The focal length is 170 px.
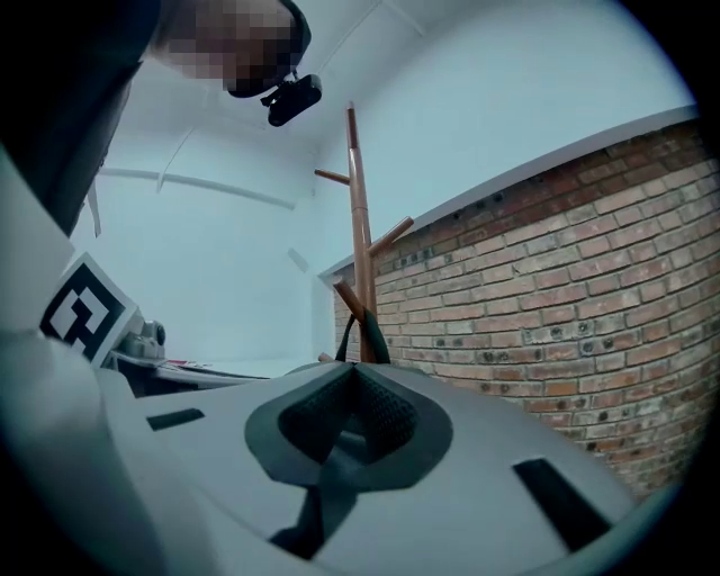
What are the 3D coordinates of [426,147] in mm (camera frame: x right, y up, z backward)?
(328, 625, -633)

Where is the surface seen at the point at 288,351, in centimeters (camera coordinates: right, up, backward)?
(-54.2, -55.2, -126.5)

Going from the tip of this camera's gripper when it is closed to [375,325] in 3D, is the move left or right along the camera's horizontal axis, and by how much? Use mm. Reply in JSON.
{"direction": "right", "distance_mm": 34}

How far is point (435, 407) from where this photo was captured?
0.055 m

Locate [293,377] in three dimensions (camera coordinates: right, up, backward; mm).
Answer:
(-34, -52, -83)

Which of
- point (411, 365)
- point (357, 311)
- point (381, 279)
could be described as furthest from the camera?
point (381, 279)

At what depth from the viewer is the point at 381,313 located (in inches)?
38.11

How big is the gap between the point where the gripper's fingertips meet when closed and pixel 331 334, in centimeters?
130.8

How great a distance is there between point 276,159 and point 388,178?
1.408 metres

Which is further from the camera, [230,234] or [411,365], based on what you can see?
[230,234]

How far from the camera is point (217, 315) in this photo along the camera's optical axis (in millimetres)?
1014

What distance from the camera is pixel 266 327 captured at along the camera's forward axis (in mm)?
1206

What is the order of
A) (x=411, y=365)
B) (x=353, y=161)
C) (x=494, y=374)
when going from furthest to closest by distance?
(x=411, y=365)
(x=494, y=374)
(x=353, y=161)

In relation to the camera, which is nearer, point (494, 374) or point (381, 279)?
point (494, 374)

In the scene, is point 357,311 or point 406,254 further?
point 406,254

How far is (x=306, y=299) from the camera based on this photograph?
4.568ft

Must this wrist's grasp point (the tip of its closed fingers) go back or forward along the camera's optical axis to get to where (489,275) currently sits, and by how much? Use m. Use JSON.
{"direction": "forward", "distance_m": 0.435}

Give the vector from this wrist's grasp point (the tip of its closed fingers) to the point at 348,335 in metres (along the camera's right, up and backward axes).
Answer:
(-0.005, -0.026, -0.141)

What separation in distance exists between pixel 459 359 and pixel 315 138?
8.298 ft

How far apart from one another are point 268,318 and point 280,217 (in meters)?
0.907

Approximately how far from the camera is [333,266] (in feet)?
3.964

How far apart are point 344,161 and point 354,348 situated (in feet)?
4.809

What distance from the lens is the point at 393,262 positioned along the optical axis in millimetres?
940

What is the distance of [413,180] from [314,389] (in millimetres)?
860

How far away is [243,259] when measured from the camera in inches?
47.06

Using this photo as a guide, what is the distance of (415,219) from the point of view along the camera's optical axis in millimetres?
694

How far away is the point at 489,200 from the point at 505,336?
52.5 centimetres
